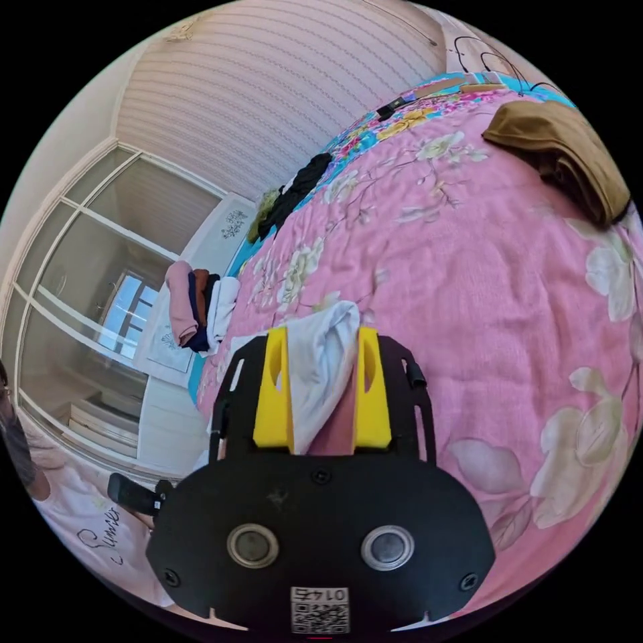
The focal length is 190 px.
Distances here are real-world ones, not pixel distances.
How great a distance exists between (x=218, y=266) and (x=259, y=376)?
1.809 meters

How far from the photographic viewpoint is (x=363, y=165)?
35.9 centimetres

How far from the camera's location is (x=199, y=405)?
29.85 inches

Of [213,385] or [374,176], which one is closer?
[374,176]

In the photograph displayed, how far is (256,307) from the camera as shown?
0.552m

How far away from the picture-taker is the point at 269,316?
0.438m

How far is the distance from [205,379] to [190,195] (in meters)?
2.323

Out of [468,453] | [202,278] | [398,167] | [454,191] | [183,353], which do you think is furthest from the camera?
[183,353]

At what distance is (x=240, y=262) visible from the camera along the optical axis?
140.5cm

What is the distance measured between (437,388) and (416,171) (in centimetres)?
32.1

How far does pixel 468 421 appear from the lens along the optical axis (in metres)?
0.091

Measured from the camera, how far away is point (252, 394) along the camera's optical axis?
74 millimetres

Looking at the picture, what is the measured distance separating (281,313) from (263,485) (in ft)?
1.181

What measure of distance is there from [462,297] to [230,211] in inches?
87.57

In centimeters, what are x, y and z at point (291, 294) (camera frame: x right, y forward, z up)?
(-6.9, 39.1, 7.4)

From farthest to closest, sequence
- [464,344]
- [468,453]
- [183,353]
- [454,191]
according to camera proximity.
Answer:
1. [183,353]
2. [454,191]
3. [464,344]
4. [468,453]

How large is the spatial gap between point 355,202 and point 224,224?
183.5cm

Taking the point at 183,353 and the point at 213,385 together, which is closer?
the point at 213,385

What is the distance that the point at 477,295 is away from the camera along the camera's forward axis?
0.114m

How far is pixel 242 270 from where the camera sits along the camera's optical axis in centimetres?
106.6

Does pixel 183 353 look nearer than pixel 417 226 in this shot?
No

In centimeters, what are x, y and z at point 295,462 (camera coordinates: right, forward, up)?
(-0.8, 4.7, -4.0)

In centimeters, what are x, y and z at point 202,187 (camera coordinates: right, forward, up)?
(-140.0, 153.9, 164.4)
